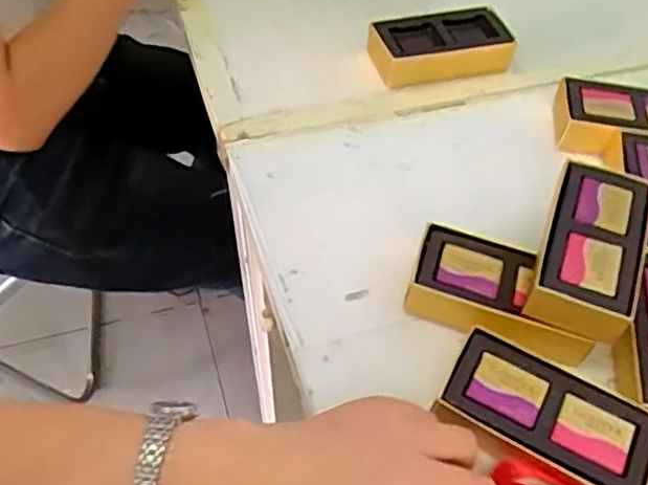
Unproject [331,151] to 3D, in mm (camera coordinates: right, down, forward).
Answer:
(6, -72, 529)

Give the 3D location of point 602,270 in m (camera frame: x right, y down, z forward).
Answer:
(0.162, 0.016, 0.390)

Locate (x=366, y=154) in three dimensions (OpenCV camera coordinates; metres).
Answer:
(0.034, -0.069, 0.525)

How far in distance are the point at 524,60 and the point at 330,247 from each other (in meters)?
0.295

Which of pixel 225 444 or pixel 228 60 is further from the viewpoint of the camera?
pixel 228 60

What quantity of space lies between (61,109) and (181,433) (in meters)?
0.341

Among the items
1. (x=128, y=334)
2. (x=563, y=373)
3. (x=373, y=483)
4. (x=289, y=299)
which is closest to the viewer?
(x=373, y=483)

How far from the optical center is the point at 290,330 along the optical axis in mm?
419

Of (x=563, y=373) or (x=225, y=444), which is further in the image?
(x=563, y=373)

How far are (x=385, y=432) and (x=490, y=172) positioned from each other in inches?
10.05

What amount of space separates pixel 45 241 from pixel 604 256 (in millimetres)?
603

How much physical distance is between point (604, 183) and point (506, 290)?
99mm

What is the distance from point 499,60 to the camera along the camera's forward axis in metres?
0.587

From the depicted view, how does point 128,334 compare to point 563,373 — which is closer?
point 563,373

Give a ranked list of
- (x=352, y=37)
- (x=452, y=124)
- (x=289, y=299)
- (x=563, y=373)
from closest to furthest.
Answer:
(x=563, y=373) < (x=289, y=299) < (x=452, y=124) < (x=352, y=37)

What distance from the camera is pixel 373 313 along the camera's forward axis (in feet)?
1.425

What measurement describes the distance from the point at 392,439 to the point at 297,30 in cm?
41.9

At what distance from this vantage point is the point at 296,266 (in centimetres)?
45.6

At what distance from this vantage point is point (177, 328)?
133.8cm

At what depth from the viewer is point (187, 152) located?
101.7cm

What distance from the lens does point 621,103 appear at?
0.532 metres

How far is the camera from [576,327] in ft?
1.266

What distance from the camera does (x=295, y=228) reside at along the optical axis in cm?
47.3
